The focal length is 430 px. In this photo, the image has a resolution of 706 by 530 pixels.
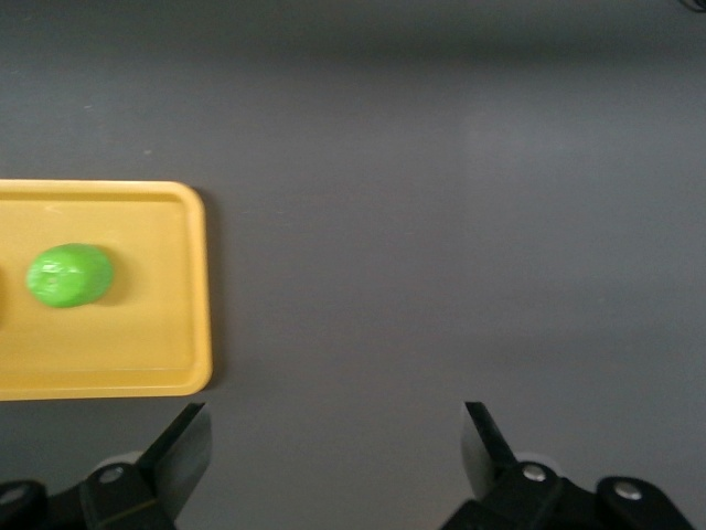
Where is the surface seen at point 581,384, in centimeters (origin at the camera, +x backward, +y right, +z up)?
(-61.3, 32.7, -17.1)

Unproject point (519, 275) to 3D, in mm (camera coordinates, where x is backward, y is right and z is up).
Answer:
(-578, 222, -12)

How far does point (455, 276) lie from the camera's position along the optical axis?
57.1 cm

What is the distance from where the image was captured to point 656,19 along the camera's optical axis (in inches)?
21.29

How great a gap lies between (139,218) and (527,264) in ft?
1.664

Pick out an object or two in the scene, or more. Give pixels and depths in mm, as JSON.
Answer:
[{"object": "tray", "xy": [166, 220], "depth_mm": 529}, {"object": "apple", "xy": [71, 276], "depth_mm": 468}]

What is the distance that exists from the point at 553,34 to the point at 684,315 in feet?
1.422

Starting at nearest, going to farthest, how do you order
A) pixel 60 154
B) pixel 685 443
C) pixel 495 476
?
1. pixel 495 476
2. pixel 60 154
3. pixel 685 443

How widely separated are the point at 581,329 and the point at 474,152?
29.2cm

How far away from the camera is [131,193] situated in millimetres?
505

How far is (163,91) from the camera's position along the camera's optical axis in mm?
505

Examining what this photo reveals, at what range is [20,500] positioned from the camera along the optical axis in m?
0.095

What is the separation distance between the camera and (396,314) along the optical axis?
0.572m

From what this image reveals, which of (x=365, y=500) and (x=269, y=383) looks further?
(x=365, y=500)

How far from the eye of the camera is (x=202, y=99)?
20.10 inches

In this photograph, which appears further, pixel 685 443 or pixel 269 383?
pixel 685 443

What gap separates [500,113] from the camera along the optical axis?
54.2 centimetres

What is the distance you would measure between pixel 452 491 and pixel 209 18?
709 mm
